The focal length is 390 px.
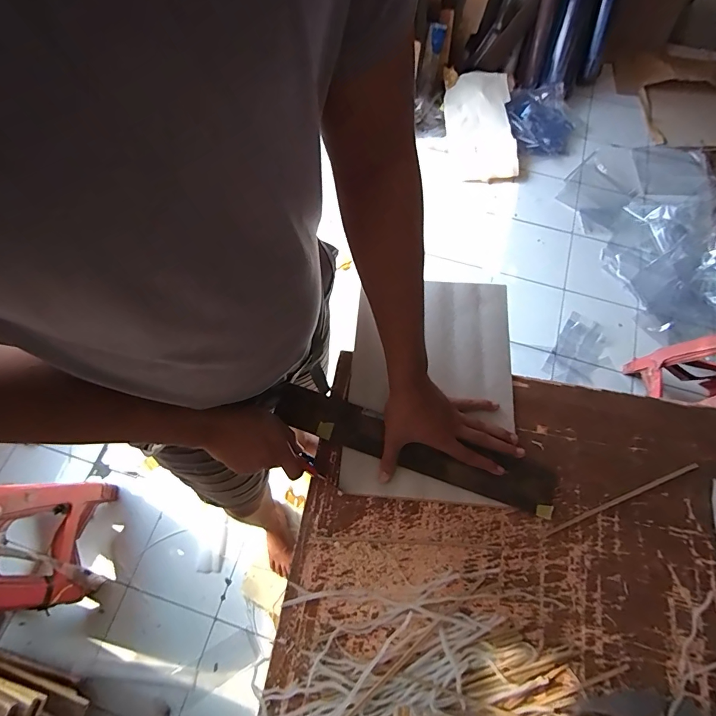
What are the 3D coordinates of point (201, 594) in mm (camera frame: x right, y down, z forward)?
(-502, 760, 1259)

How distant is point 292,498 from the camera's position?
132.9cm

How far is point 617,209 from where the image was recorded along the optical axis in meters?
1.826

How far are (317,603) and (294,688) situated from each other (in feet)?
0.286

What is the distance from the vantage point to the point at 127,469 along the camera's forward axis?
139.9cm

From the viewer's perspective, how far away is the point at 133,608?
123.9 centimetres

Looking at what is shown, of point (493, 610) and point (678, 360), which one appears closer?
point (493, 610)

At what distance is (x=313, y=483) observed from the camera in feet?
1.756

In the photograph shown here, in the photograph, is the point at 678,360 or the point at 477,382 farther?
the point at 678,360

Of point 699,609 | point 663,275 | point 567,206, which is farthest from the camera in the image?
point 567,206

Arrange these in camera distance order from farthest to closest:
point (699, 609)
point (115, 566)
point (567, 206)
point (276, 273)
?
point (567, 206)
point (115, 566)
point (699, 609)
point (276, 273)

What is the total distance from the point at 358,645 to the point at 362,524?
0.131m

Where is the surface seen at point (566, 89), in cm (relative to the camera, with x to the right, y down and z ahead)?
(108.6, -139.9, 204.1)

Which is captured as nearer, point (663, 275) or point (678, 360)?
point (678, 360)

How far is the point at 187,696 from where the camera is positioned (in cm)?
118.5

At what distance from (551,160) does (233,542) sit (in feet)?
7.199

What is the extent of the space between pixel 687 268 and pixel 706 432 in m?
1.593

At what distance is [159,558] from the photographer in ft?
4.256

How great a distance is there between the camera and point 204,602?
125.2 cm

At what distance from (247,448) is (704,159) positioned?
2.616 meters

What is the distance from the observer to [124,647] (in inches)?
47.50

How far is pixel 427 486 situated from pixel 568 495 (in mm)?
182

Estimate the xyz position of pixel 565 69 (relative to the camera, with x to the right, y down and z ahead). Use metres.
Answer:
(1.038, -1.439, 1.956)
